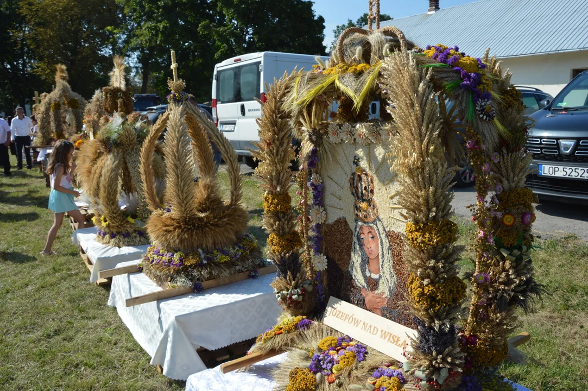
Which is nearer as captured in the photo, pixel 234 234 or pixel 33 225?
pixel 234 234

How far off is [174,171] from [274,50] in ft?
59.5

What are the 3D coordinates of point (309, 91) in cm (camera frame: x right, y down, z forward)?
(8, -54, 227)

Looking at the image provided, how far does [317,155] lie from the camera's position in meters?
2.53

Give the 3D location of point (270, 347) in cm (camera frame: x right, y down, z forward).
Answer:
(-14, 88, 254)

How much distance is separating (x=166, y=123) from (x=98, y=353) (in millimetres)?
2063

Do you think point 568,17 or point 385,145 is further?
point 568,17

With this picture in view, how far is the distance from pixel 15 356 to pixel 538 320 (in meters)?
4.33

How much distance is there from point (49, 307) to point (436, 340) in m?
4.26

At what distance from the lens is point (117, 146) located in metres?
5.04

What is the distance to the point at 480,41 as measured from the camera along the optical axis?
18.1 metres

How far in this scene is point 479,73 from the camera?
1.83m

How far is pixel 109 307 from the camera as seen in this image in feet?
15.0

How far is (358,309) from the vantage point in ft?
7.66

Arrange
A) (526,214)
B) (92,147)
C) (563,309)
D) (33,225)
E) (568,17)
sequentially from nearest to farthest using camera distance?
1. (526,214)
2. (563,309)
3. (92,147)
4. (33,225)
5. (568,17)

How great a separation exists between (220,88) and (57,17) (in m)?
20.9

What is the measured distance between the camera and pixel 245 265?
3.85 m

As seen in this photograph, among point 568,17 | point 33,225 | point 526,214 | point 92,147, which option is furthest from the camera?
point 568,17

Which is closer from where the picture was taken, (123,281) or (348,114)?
(348,114)

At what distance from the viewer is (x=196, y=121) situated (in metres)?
3.83

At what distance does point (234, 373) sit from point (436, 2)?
84.1ft

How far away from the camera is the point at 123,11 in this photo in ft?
87.2

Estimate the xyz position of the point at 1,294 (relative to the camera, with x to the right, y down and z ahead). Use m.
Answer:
(-3.33, 1.12, 5.01)
